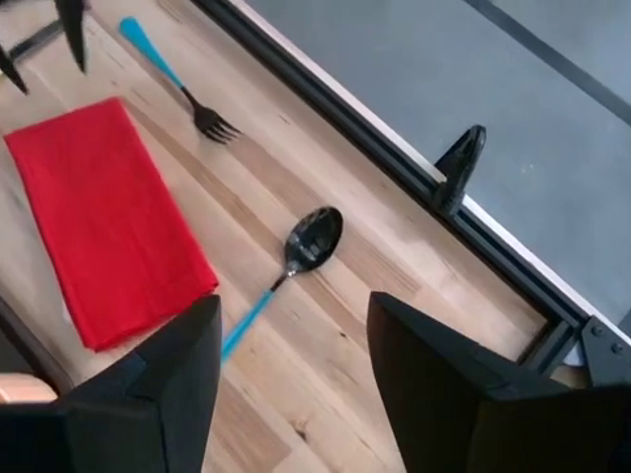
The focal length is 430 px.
Out of the fork at pixel (179, 86) and the napkin at pixel (108, 225), the one positioned closer to the gripper's fingertips is the napkin.
Decreasing the gripper's distance from the spoon at pixel (304, 250) requires a lateral move to the right.
The way the fork at pixel (179, 86) must go, vertically in the frame, to land at the spoon at pixel (304, 250) is down.
